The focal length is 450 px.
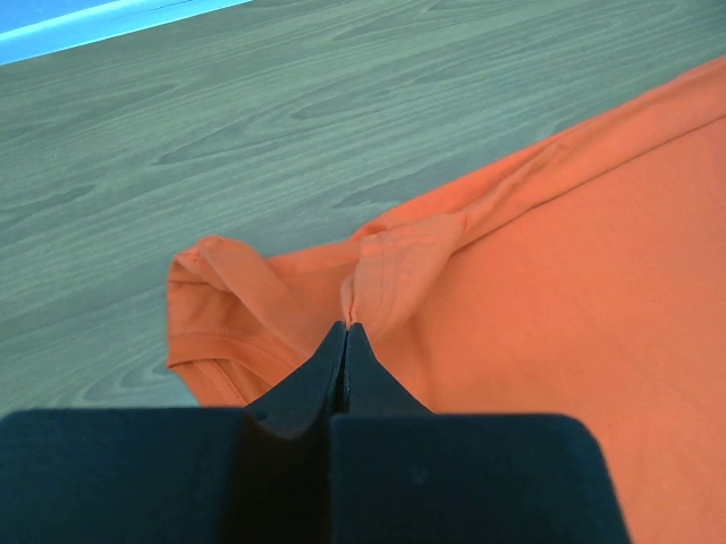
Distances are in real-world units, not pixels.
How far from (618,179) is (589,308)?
4.65 inches

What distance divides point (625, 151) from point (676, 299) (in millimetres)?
129

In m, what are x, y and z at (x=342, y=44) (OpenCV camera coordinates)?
(-0.023, -0.216, 0.407)

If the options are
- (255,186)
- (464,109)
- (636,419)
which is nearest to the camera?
(636,419)

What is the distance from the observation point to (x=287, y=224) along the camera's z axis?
0.351m

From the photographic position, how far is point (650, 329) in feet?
1.085

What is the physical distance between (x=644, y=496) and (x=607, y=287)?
14.7 cm

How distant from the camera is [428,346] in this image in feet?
1.053

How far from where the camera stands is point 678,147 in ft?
1.233

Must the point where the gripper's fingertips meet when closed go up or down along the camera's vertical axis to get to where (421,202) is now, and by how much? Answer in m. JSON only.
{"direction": "up", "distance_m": 0.076}

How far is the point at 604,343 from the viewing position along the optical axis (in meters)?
0.327

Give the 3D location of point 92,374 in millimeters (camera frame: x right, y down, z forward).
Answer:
(-196, 69, 314)

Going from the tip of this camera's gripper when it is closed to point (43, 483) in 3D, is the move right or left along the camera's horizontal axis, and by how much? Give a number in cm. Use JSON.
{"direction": "left", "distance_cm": 1.7}

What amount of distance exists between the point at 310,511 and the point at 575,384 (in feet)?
0.993

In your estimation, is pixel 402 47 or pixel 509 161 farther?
pixel 402 47

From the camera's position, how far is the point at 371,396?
0.084m

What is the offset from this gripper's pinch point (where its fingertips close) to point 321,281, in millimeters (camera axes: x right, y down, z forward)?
(-27, -14, 179)

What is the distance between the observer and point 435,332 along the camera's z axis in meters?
0.323

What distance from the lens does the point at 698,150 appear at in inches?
14.77

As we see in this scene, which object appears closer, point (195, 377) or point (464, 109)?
point (195, 377)

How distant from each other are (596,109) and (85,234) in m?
0.442

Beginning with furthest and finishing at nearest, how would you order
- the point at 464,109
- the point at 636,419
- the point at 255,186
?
the point at 464,109, the point at 255,186, the point at 636,419

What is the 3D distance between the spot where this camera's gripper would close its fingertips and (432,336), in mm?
183

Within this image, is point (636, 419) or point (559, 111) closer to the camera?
point (636, 419)

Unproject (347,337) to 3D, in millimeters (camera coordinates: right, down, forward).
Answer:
(-5, 17, 126)

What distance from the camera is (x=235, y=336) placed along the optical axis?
12.27 inches

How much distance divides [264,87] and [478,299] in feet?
0.853
